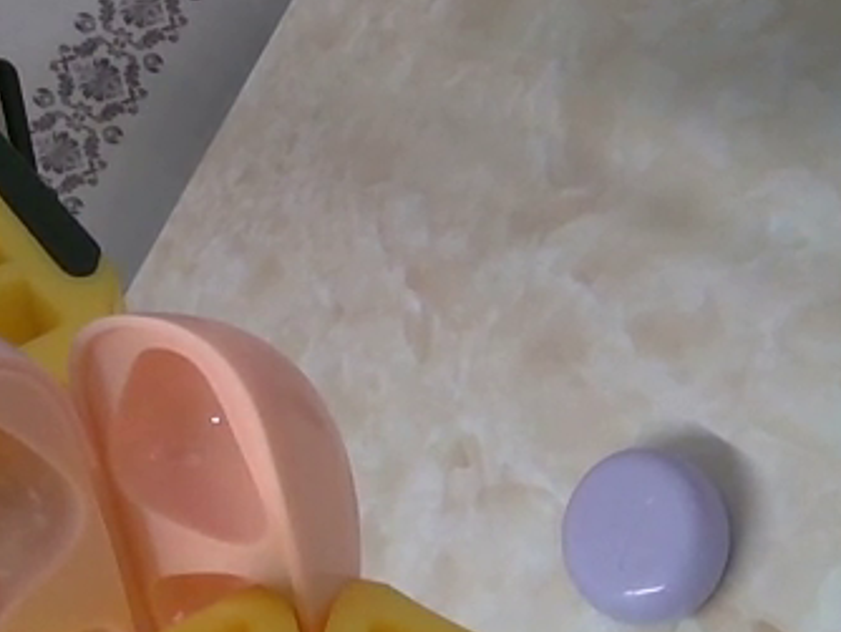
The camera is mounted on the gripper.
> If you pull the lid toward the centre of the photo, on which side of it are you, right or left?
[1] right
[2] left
[1]
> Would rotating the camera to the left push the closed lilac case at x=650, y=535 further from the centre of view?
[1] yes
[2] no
[1]
